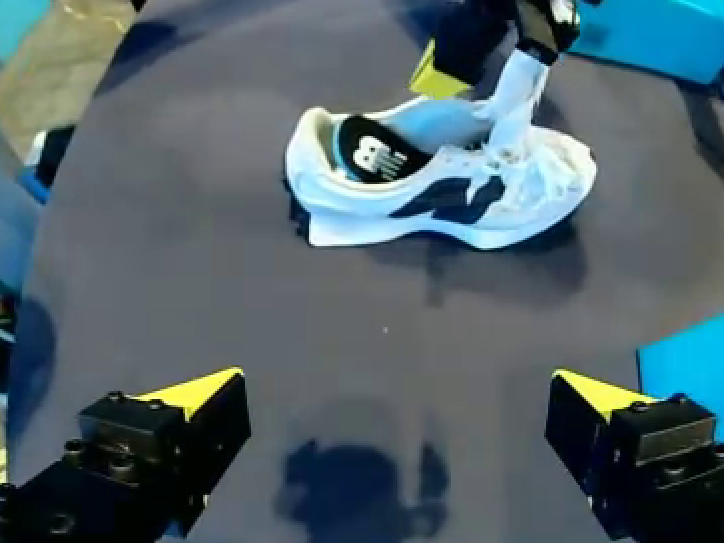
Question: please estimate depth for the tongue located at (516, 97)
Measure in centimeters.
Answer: Around 27.7 cm

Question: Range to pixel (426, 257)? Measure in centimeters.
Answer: Around 37.9 cm

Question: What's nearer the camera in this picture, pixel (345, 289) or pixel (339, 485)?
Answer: Pixel (339, 485)

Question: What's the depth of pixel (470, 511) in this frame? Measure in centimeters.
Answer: Around 30.3 cm

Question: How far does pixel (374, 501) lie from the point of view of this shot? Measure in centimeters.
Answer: Around 30.8 cm

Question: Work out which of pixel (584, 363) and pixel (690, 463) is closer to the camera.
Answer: Pixel (690, 463)

